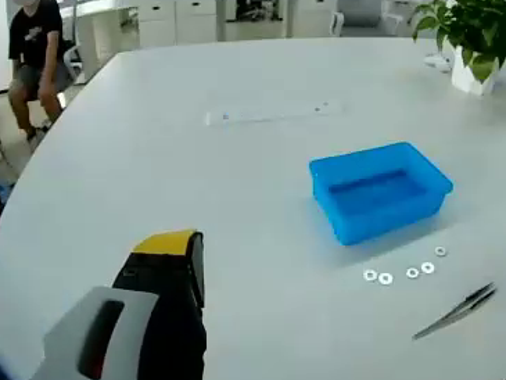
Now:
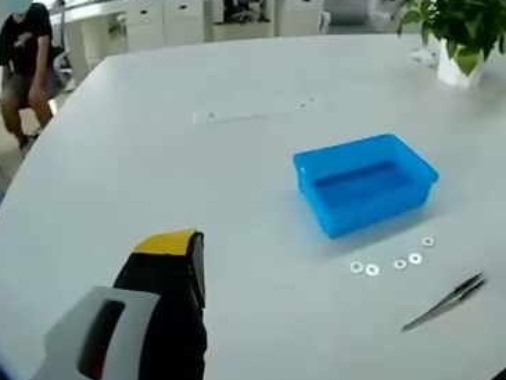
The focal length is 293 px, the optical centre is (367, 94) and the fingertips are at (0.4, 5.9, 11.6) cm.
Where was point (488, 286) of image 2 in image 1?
[498, 295]
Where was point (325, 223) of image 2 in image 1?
[339, 231]
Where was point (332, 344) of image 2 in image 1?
[345, 351]
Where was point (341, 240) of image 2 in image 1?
[355, 248]
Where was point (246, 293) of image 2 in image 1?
[259, 299]
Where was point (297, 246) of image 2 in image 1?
[309, 253]
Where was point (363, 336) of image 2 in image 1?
[377, 343]
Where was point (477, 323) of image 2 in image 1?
[487, 332]
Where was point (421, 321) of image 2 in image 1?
[433, 329]
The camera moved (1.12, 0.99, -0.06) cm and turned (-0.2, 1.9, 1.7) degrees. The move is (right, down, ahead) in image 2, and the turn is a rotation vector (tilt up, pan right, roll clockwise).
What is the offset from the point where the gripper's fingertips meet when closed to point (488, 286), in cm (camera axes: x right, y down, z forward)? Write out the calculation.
In image 1: (498, 295)
Lens distortion: too large to triangulate
Estimated depth ≈ 27.0 cm
Right of the camera ≈ 14.4 cm
Down from the camera ≈ 22.7 cm
From the fingertips = (right, down, depth) − fingertips = (14.4, 22.7, 27.0) − (0.4, 5.9, 11.6) = (14.0, 16.8, 15.4) cm
Would closing now pinch that exact spot? no
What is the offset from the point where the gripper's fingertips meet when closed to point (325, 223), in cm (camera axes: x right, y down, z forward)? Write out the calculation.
In image 1: (339, 231)
Lens distortion: too large to triangulate
Estimated depth ≈ 31.9 cm
Right of the camera ≈ -4.9 cm
Down from the camera ≈ 15.3 cm
From the fingertips = (right, down, depth) − fingertips = (-4.9, 15.3, 31.9) − (0.4, 5.9, 11.6) = (-5.3, 9.4, 20.3) cm
Would closing now pinch that exact spot? no
